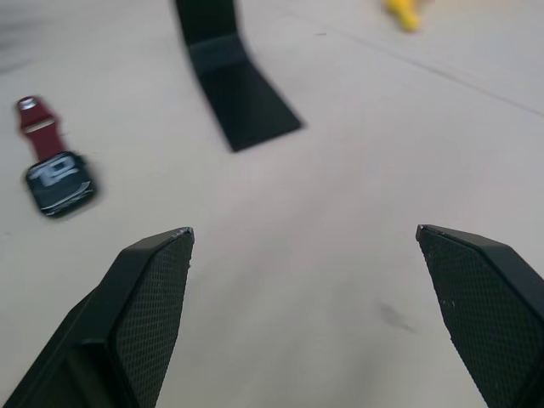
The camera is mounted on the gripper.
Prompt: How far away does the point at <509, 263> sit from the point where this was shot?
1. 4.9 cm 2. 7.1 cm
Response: 2. 7.1 cm

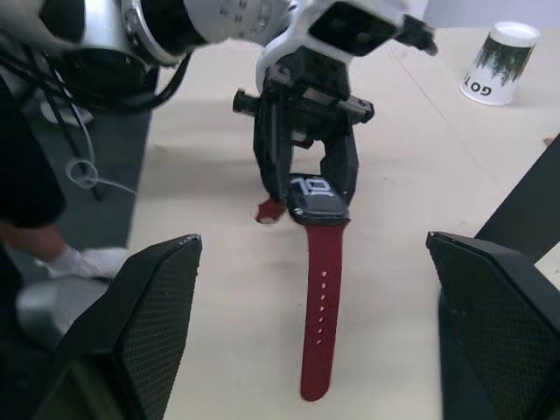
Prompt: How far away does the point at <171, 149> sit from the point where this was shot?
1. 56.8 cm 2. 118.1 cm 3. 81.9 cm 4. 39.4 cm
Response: 4. 39.4 cm

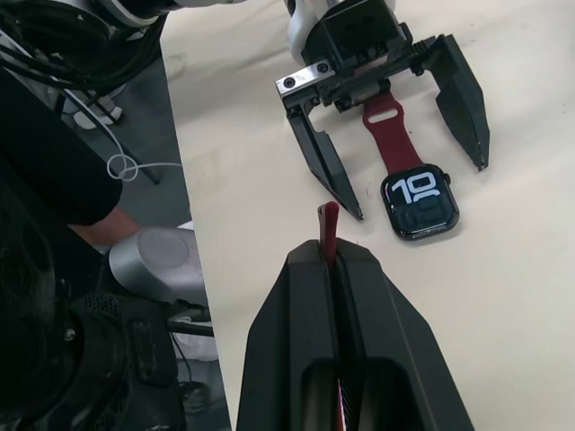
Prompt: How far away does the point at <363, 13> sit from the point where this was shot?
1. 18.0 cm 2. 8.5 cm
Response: 1. 18.0 cm

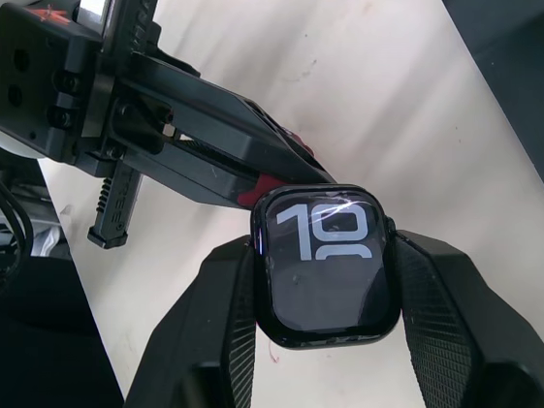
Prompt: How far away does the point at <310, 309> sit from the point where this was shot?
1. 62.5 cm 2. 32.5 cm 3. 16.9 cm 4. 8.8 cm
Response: 4. 8.8 cm

